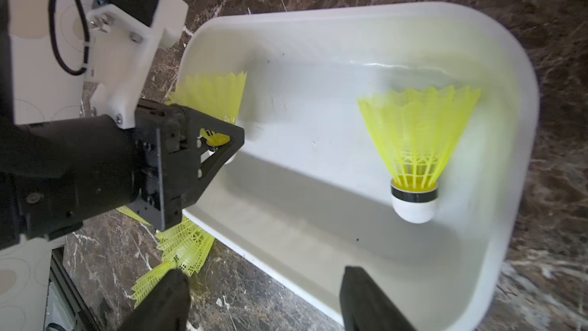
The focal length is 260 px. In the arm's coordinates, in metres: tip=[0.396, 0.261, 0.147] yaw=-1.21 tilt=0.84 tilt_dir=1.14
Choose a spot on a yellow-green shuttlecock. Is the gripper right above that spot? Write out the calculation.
Yellow-green shuttlecock: at (210, 94)
Spot straight below the gripper: (373, 219)
Gap right in the picture ≈ -0.109 m
Gap up in the picture ≈ 0.090 m
Picture right, in the arm's axes = (cos(yaw), sin(yaw)) = (cos(-1.21), sin(-1.21)) = (0.353, -0.936)
Picture up, in the arm's axes = (-sin(yaw), cos(yaw)) = (0.936, 0.353)
Move = gap right × picture right + gap up × picture up = -0.109 × (0.353, -0.936) + 0.090 × (0.936, 0.353) = (0.046, 0.134) m
Goal = tip + move = (0.396, 0.261) + (0.046, 0.134) = (0.442, 0.395) m
Length of the move = √(0.046² + 0.134²) = 0.142 m
Lined up (within 0.02 m)? 0.142 ≥ 0.02, so no
